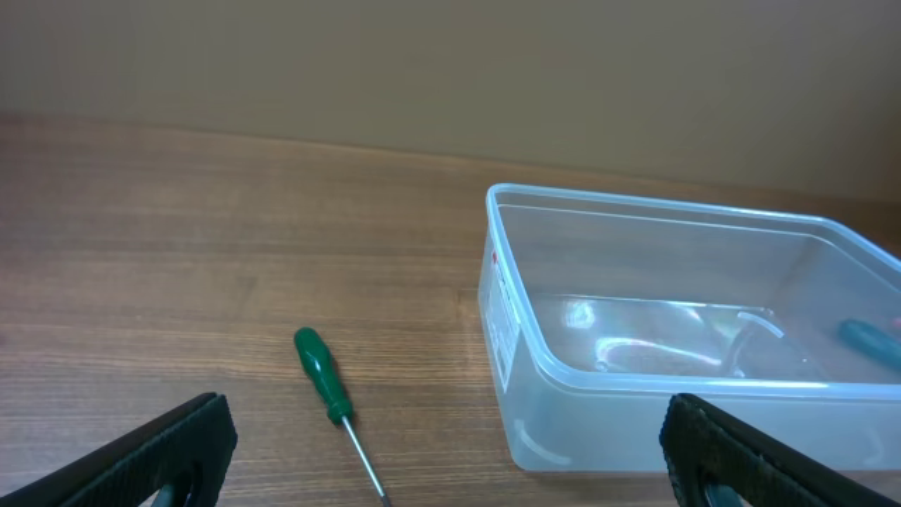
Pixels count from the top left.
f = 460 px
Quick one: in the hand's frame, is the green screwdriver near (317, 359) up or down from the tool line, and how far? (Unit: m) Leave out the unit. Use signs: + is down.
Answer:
0.113
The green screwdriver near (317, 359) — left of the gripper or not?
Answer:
yes
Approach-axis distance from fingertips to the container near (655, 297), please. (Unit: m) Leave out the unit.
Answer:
0.275
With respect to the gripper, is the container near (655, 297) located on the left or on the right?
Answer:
right
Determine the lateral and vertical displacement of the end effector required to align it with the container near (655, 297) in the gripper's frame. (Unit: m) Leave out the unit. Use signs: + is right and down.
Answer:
(0.179, 0.139)
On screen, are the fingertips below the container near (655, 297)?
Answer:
yes
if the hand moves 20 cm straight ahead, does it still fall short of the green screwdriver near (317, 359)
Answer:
no
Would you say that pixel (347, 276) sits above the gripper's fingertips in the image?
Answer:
yes
